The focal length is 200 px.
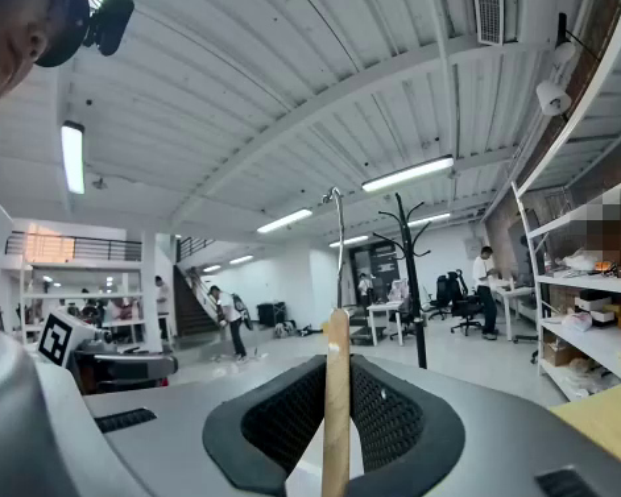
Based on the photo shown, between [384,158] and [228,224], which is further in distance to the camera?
[228,224]

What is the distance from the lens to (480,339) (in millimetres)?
2317

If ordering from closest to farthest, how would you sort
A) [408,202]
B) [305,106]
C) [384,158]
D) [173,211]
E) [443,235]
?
[305,106], [384,158], [173,211], [408,202], [443,235]

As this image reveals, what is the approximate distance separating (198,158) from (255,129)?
86.6 centimetres

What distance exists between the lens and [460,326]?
9.579 ft

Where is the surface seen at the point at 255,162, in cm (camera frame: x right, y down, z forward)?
(-72.9, -110.7, 248.2)

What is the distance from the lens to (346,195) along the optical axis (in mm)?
3621

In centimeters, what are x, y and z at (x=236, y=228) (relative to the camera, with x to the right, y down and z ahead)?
(-176.2, -47.7, 468.2)

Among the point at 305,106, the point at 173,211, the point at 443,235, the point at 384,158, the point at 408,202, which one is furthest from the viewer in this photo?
the point at 443,235

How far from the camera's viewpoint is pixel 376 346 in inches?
128.96

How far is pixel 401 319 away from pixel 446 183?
2.79 meters

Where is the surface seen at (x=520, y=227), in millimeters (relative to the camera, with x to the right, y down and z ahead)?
(2632, -316, 1729)

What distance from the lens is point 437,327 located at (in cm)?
362.2

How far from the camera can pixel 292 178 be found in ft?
9.69

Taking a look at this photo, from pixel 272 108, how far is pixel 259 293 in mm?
5214

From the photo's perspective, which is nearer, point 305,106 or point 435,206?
point 305,106

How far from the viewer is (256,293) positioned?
604.8 centimetres

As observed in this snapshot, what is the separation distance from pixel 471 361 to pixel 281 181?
3.67m

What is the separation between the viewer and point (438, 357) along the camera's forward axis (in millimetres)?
2229

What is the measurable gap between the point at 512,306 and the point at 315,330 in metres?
4.94

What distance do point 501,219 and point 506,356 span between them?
3.06 metres

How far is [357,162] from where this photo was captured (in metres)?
2.67
